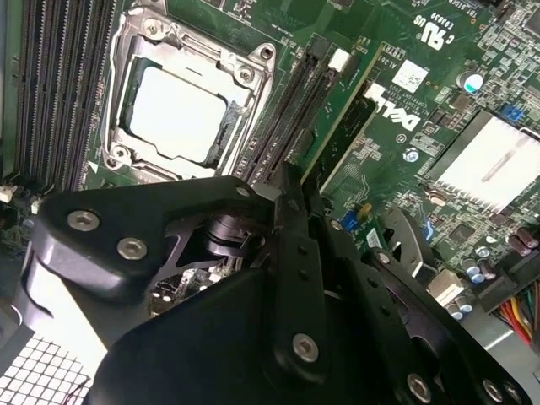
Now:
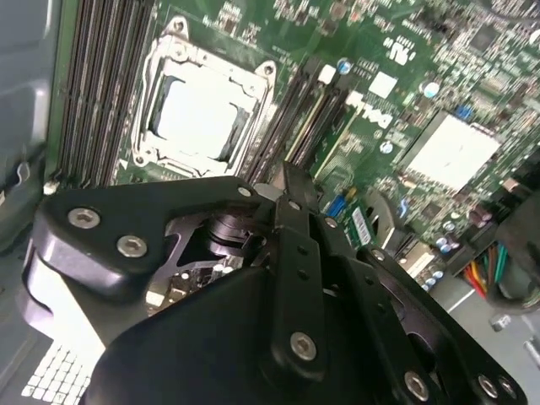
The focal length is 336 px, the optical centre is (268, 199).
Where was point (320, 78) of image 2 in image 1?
[331, 66]
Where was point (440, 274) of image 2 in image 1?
[469, 308]
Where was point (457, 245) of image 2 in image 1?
[493, 275]
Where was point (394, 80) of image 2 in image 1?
[425, 70]
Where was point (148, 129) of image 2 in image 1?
[119, 126]
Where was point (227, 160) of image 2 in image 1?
[215, 166]
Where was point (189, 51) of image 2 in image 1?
[166, 27]
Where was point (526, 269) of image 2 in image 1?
out of view
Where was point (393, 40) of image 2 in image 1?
[426, 19]
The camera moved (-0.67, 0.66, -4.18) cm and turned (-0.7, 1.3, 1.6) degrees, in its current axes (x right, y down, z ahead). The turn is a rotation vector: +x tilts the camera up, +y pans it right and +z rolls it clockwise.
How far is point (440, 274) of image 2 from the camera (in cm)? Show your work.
In image 1: (469, 308)
Lens distortion: small
Without the rotation = (469, 308) rotated by (0.7, -1.3, -1.6) degrees = (461, 297)
Parallax in y = 297 - 274 = 23 px
Pixels from centre = 297 - 199 = 98 px
Depth = (focal length * move down - pixels from centre * move ahead) / parallax = (336 * 0.66 - 98 * (-4.18)) / 23 = (221.76 - (-409.64)) / 23 = 631.4 / 23 = 27.5 cm
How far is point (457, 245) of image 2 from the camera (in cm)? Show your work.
In image 1: (493, 275)
Lens distortion: small
Without the rotation = (493, 275) rotated by (0.7, -1.3, -1.6) degrees = (483, 264)
Parallax in x = 483 - 457 = 26 px
Pixels from centre = 483 - 268 = 215 px
Depth = (focal length * move right - pixels from centre * move ahead) / parallax = (336 * (-0.67) - 215 * (-4.18)) / 26 = (-225.12 - (-898.7)) / 26 = 673.58 / 26 = 25.9 cm
